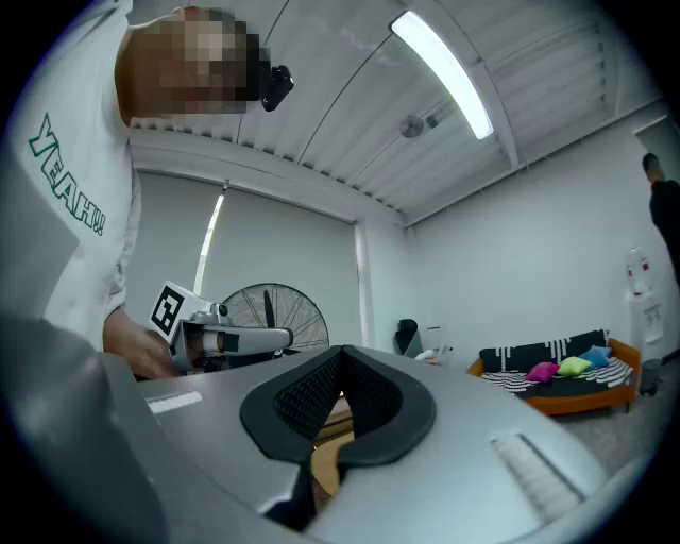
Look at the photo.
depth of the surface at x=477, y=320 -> It's 5.4 ft away.
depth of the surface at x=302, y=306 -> It's 3.4 ft away.
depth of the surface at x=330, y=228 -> It's 6.8 ft away.
